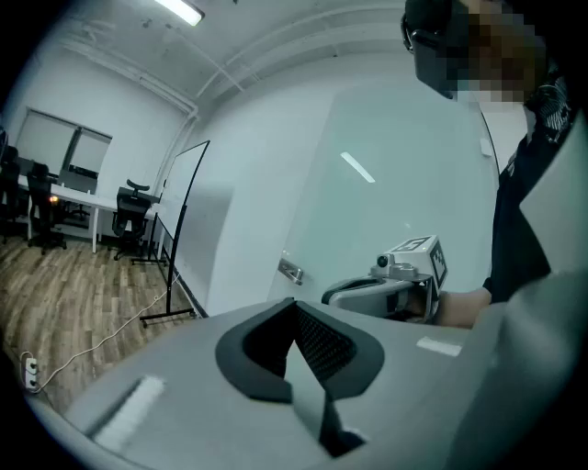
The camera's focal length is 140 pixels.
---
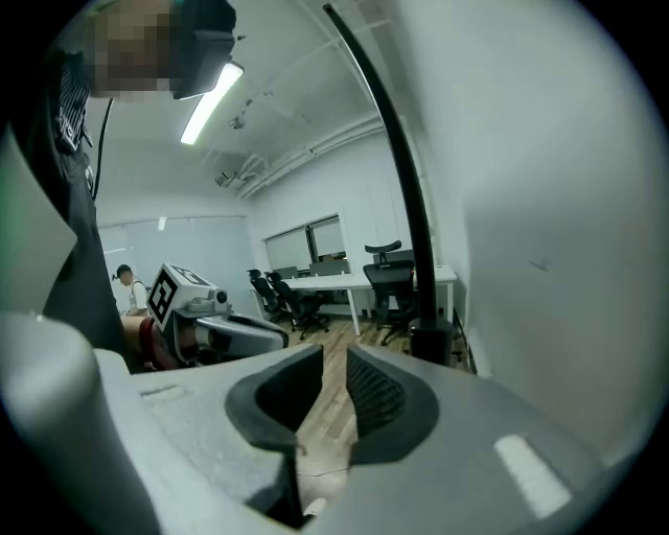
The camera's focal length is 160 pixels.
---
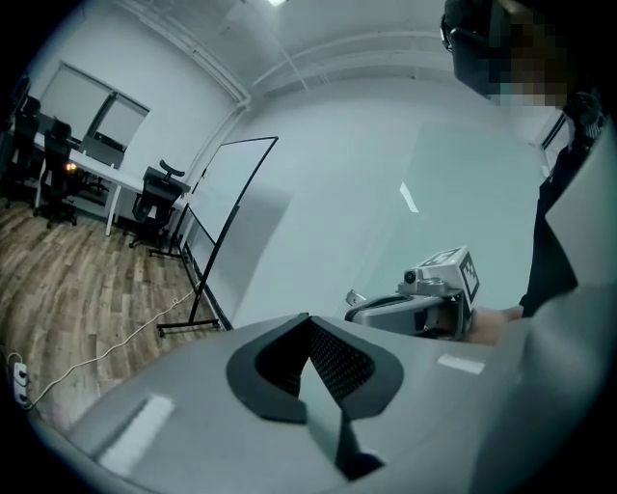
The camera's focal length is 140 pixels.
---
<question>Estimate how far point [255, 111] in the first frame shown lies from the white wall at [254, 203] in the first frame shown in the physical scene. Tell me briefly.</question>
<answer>About 1.24m, straight-line.</answer>
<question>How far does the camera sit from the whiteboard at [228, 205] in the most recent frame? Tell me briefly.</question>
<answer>Depth: 0.96m.</answer>
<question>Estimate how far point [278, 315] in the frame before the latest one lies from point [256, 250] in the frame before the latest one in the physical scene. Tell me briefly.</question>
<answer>Estimated: 1.58m.</answer>
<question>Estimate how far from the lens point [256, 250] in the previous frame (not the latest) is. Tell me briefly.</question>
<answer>Close to 3.40m.</answer>
